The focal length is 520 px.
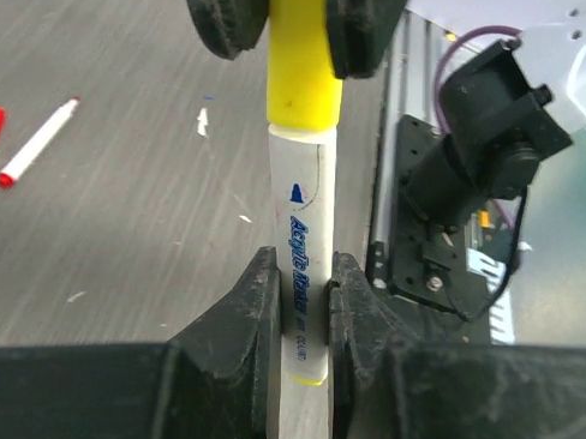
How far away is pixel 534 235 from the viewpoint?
1.616 ft

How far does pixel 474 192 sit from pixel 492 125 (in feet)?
0.227

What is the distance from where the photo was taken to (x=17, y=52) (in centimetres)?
37.2

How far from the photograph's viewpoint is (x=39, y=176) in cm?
32.7

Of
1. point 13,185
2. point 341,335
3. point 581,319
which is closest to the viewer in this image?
point 341,335

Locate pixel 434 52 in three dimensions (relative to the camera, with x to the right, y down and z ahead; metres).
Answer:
(0.169, -0.200, 0.607)

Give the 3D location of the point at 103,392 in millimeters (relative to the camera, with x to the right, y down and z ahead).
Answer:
(-12, 11, 33)

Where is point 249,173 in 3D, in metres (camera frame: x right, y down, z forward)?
(-0.033, -0.035, 0.396)

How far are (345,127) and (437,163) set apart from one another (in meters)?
0.104

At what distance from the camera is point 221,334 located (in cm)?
8.5

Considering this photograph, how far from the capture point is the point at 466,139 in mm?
350

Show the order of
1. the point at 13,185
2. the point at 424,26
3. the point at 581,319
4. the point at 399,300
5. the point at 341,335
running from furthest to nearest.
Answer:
the point at 424,26, the point at 581,319, the point at 399,300, the point at 13,185, the point at 341,335

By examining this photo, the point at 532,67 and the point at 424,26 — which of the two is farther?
the point at 424,26

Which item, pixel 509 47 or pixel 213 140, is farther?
pixel 213 140

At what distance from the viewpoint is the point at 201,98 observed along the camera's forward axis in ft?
1.373

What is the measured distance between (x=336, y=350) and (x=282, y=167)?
0.114 ft

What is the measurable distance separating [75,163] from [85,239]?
57 mm

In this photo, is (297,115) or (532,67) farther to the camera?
(532,67)

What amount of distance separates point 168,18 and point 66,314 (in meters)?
0.283

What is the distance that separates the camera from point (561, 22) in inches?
12.46

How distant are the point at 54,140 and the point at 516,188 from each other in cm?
31.3

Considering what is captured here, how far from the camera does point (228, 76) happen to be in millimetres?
445

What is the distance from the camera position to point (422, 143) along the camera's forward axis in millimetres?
483
